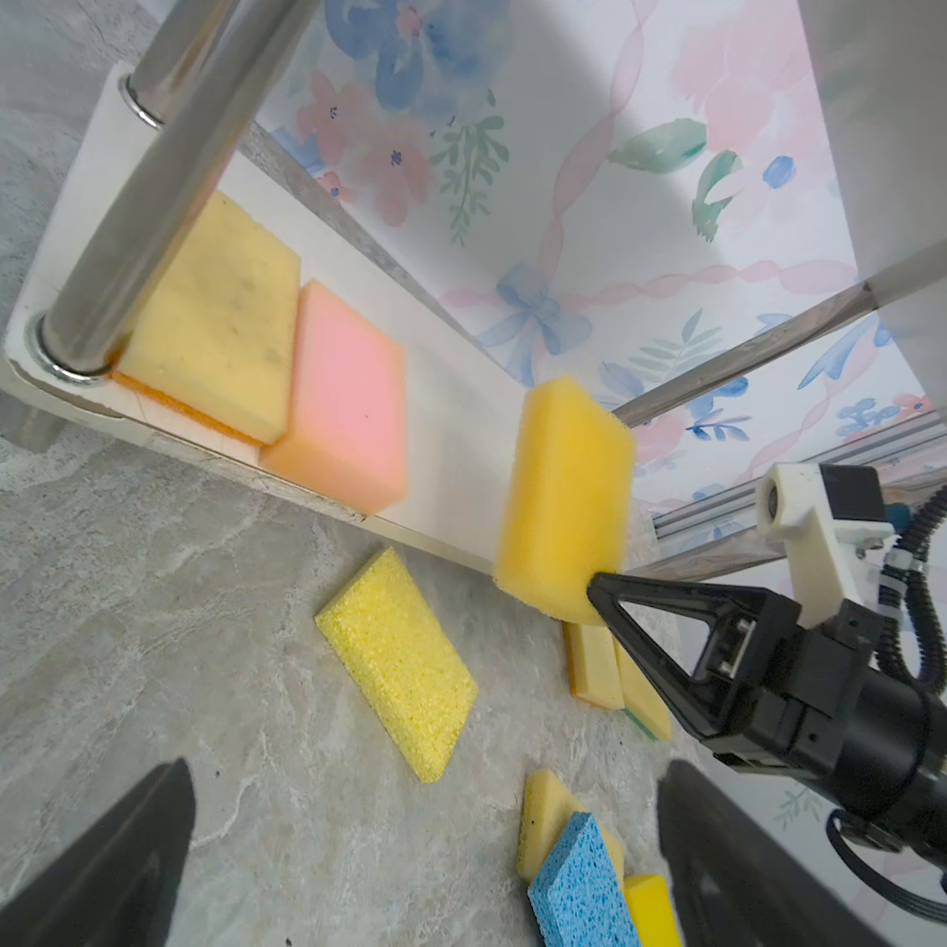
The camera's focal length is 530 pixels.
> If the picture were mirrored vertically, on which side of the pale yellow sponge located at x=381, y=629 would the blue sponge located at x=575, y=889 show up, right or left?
Right
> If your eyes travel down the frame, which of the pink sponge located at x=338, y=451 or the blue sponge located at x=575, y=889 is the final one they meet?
The blue sponge
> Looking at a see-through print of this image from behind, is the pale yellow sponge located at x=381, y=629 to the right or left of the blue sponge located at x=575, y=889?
Right
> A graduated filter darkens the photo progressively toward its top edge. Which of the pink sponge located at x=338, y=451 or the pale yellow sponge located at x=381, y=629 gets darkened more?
The pink sponge
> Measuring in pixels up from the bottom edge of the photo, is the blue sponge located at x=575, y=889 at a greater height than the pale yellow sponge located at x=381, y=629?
No
